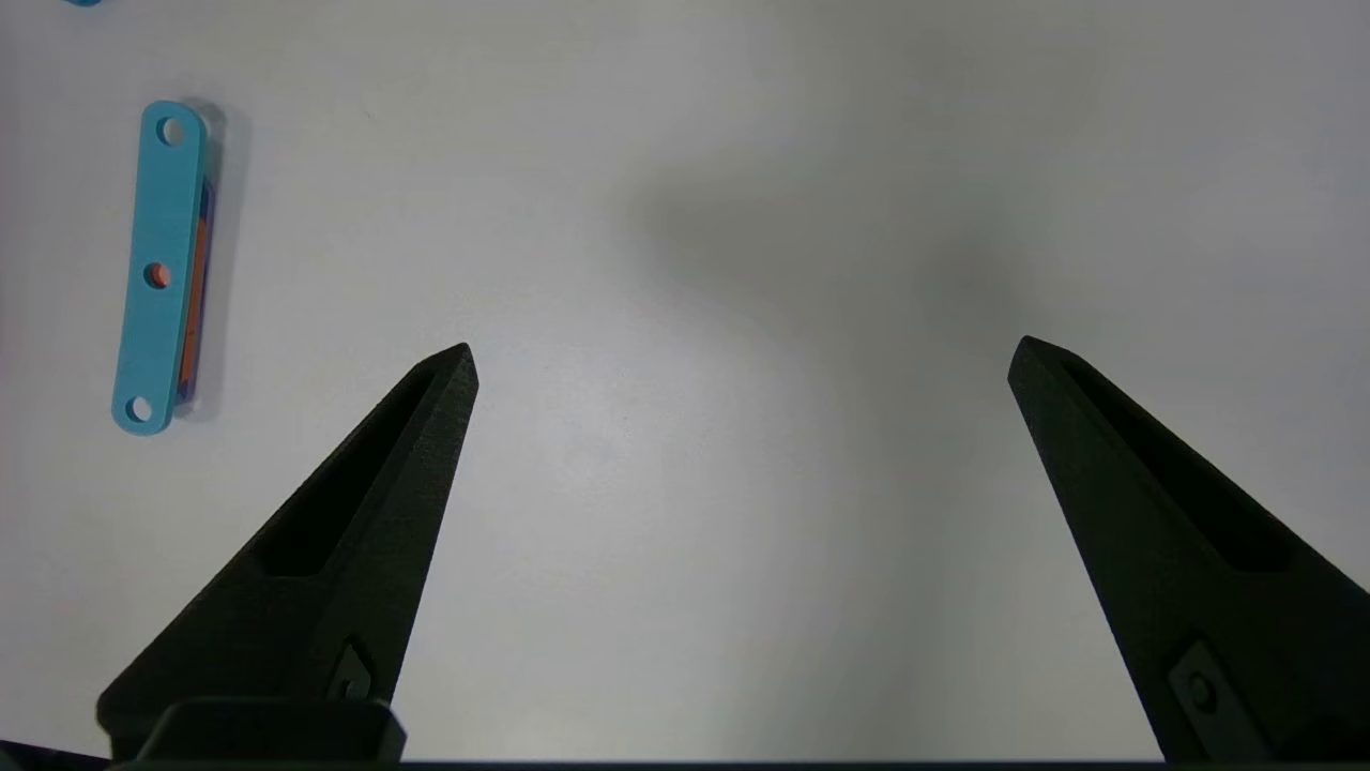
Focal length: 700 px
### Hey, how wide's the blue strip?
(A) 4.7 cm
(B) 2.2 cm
(B) 2.2 cm

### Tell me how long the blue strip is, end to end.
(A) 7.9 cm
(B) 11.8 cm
(B) 11.8 cm

